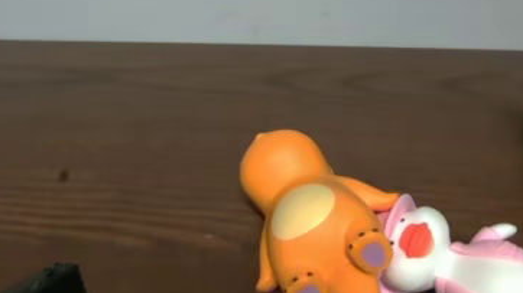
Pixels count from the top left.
### Is the orange toy located at [327, 250] within 0.07 m of the gripper fingertips along a straight line?
No

### Toward which side of the frame must the white duck toy located at [480, 273] be moved to get to the orange toy located at [327, 250]? Say left or right.
Left

### Would the fingertips end up short of the white duck toy located at [480, 273] if the gripper moved forward exactly 0.05 m?
Yes

